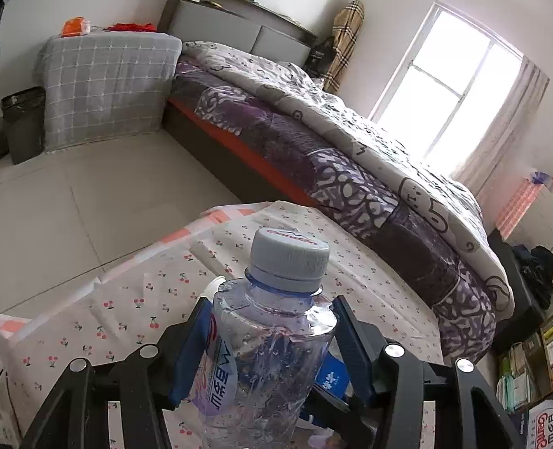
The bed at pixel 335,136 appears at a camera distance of 84.7cm.
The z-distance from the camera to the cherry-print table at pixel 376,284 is 51.7cm.
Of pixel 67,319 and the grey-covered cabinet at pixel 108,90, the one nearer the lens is pixel 67,319.
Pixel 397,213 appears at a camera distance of 66.3cm.
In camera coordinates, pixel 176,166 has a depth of 103.2cm.
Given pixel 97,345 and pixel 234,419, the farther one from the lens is pixel 97,345.
